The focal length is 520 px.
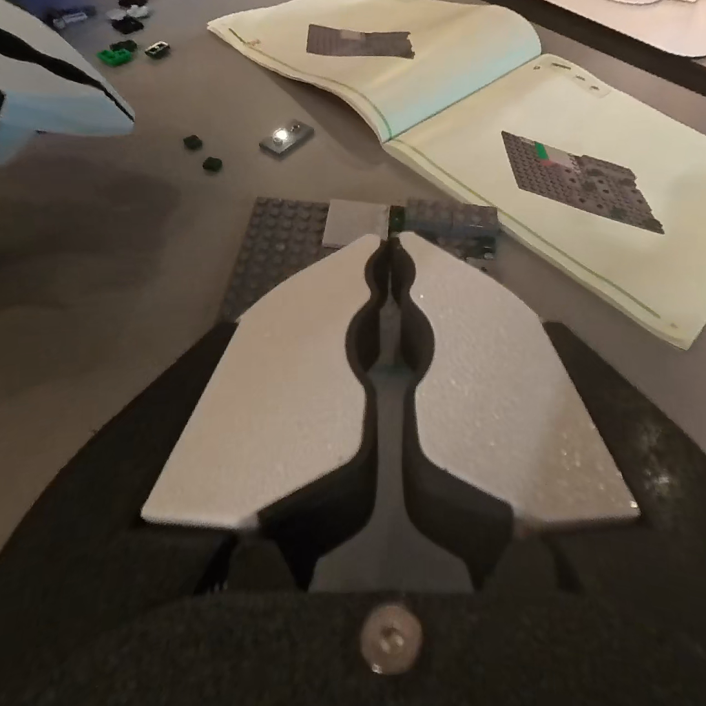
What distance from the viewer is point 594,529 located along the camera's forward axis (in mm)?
65

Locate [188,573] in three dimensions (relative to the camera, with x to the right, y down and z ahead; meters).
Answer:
(-0.018, 0.023, 0.064)

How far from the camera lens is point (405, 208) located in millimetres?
261

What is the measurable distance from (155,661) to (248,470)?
0.024 m

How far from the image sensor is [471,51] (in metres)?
0.331

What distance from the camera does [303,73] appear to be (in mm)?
328

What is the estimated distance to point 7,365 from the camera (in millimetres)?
228

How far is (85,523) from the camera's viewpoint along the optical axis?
7.0 centimetres

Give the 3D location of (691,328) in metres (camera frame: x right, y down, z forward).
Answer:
(0.163, -0.014, 0.237)

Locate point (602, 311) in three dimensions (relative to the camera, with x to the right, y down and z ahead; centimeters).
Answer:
(12.3, -2.3, 24.5)

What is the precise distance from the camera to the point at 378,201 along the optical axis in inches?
11.04

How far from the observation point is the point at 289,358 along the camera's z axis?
0.295ft

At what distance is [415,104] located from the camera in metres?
0.308
